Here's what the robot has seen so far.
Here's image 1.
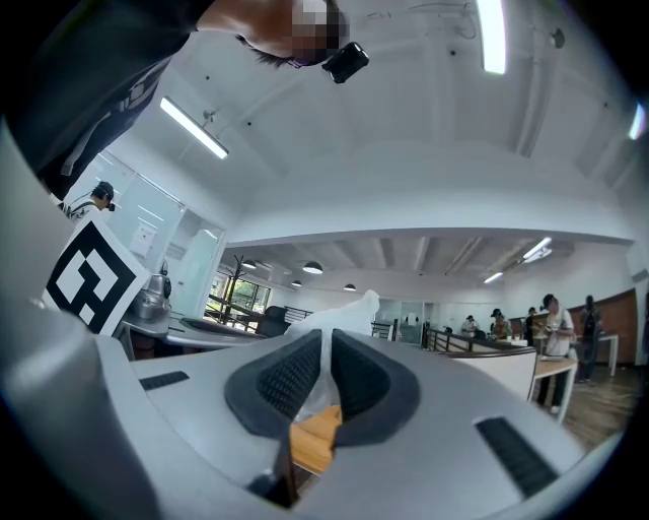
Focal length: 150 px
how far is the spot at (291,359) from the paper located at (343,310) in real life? 0.06 m
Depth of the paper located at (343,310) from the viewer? 0.12 m
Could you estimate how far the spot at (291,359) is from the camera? 0.07 m
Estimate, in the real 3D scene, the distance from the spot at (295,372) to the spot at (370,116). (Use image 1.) 2.28 m
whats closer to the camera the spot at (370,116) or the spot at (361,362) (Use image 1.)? The spot at (361,362)
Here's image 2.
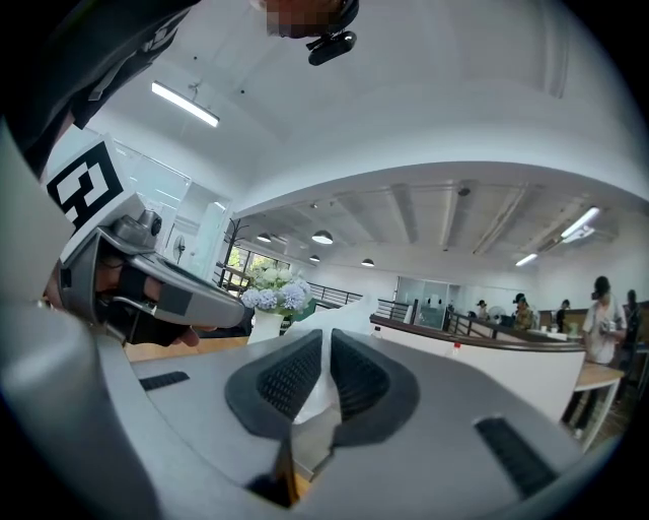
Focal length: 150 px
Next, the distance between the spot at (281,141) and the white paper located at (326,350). 3.50 m
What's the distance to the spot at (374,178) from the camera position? 1.26 m
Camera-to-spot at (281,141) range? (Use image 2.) 2.55 m
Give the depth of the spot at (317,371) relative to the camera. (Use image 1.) 0.09 m
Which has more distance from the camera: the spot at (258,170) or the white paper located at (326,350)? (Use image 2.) The spot at (258,170)
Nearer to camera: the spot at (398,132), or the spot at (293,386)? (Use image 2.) The spot at (293,386)
